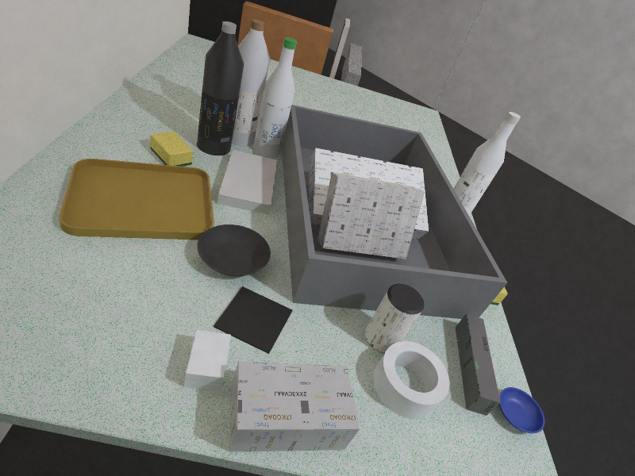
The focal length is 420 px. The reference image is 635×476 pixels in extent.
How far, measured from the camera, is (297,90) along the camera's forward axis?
5.126 ft

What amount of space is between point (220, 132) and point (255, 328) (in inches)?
21.62

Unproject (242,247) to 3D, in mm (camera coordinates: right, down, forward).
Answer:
(-153, 20, 867)

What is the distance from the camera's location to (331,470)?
0.593 metres

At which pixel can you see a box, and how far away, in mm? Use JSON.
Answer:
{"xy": [248, 182], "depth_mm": 999}

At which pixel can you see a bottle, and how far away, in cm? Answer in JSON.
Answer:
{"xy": [220, 93], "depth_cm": 98.9}

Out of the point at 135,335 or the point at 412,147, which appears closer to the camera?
the point at 135,335

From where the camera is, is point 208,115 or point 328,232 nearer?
point 328,232

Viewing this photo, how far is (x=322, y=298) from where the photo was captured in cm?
80.0

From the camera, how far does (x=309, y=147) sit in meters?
1.248

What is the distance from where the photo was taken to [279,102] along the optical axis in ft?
3.475

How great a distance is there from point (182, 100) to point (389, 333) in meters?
0.950

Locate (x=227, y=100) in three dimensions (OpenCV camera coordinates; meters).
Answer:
(-0.214, -0.327, 1.006)

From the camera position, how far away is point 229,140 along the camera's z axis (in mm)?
1095

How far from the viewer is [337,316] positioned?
0.805 meters

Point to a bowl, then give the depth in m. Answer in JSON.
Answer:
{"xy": [521, 410], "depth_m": 0.751}

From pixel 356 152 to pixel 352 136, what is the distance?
2.33 inches

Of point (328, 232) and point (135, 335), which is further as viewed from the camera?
point (328, 232)

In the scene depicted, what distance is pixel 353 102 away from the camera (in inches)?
63.68

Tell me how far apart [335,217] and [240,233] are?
0.650ft
